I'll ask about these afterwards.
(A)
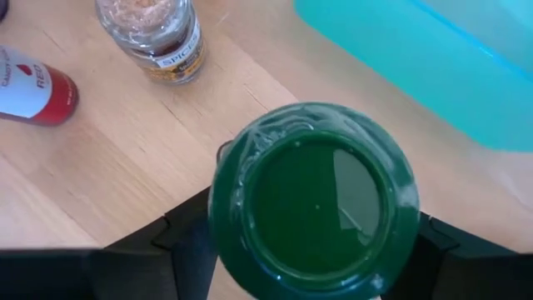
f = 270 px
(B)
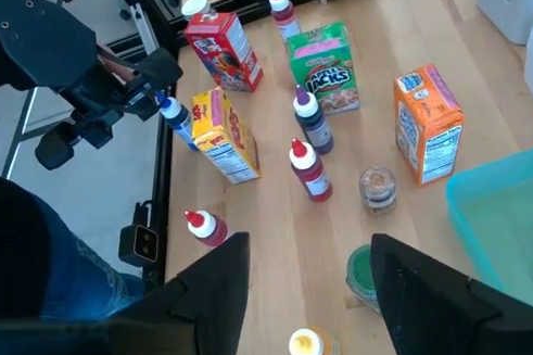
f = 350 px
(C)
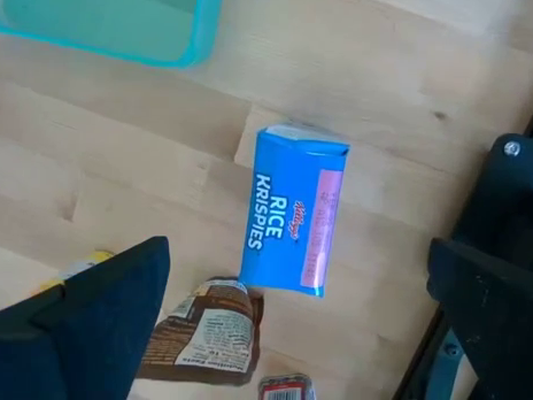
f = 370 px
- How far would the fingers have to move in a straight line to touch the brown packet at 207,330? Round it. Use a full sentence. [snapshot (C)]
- The distance from the fingertips to the brown packet at 207,330 is 6 in.
